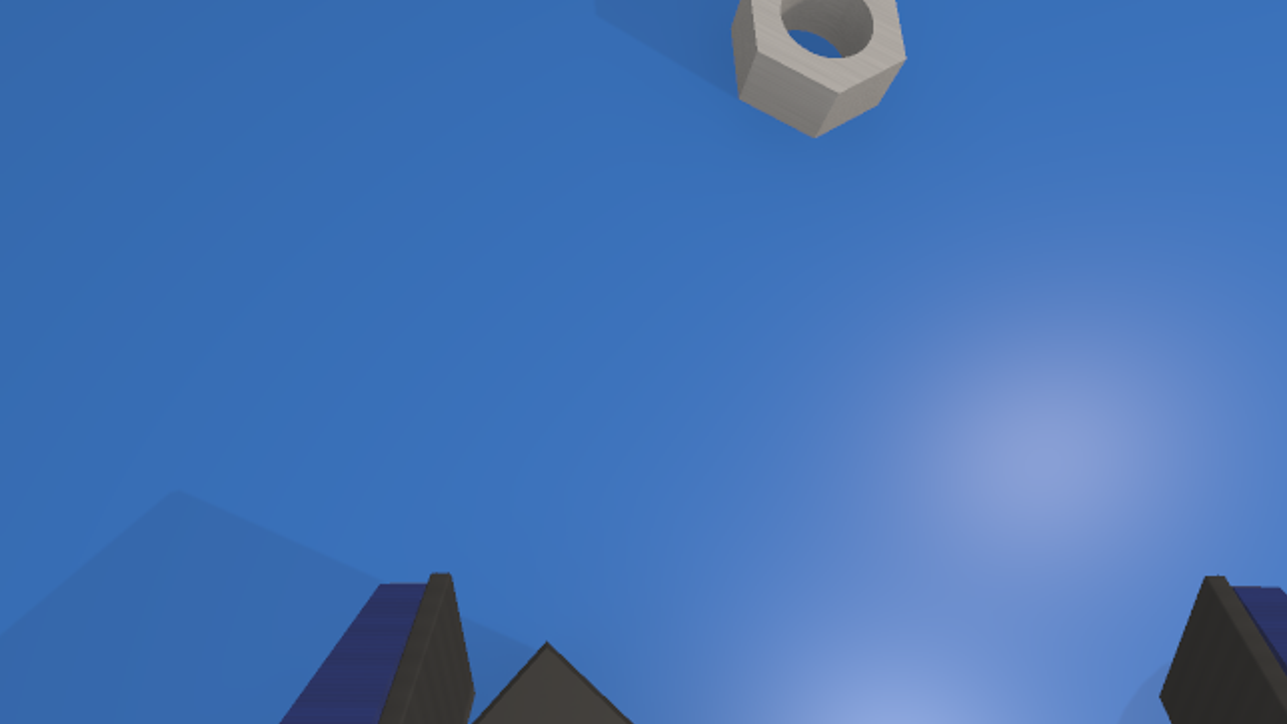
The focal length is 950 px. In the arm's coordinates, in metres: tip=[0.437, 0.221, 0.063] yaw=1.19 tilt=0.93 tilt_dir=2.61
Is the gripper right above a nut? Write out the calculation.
Nut: pixel (828, 15)
Where the gripper would land if it went straight down: (653, 669)
Error right in the image ≈ 0.041 m
Error up in the image ≈ 0.164 m
Image right, in the arm's axes = (cos(yaw), sin(yaw)) = (cos(1.19), sin(1.19)) = (0.372, 0.928)
Image up, in the arm's axes = (-sin(yaw), cos(yaw)) = (-0.928, 0.372)
Move = error right · image right + error up · image up = 0.041 · (0.372, 0.928) + 0.164 · (-0.928, 0.372) = (-0.137, 0.099) m
New position = tip + move = (0.437, 0.221) + (-0.137, 0.099) = (0.300, 0.320) m
Distance to move = √((-0.137)² + 0.099²) = 0.169 m
Lined up (within 0.02 m)? 0.169 ≥ 0.02, so no
